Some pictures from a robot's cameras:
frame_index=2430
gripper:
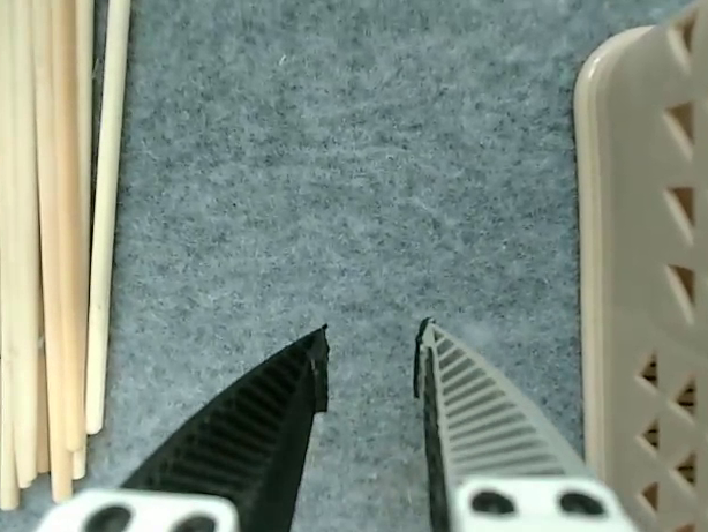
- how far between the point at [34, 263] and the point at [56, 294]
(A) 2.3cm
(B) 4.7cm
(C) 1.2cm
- C
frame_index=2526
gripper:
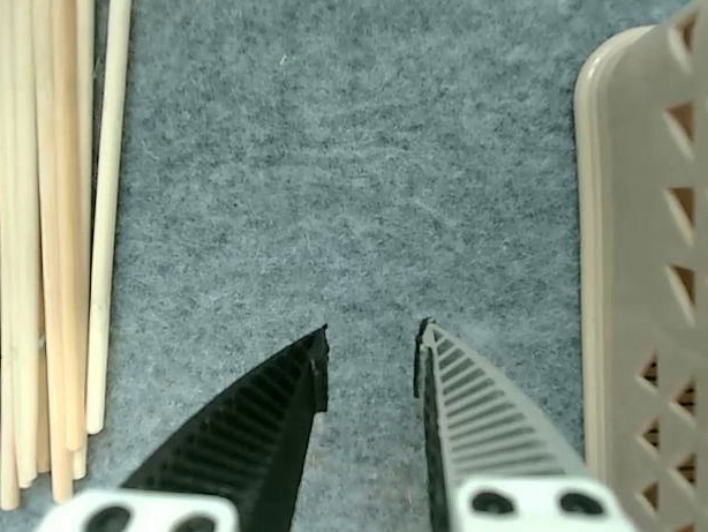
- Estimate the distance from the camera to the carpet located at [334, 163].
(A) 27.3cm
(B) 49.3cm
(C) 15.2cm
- C
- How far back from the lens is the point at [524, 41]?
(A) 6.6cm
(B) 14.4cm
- B
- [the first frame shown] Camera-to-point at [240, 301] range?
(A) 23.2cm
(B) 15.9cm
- B
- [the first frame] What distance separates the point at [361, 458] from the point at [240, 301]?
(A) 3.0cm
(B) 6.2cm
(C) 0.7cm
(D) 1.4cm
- B
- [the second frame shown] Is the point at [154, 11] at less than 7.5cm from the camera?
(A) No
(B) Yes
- A
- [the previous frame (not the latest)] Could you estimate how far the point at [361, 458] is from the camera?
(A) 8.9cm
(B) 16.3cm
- B
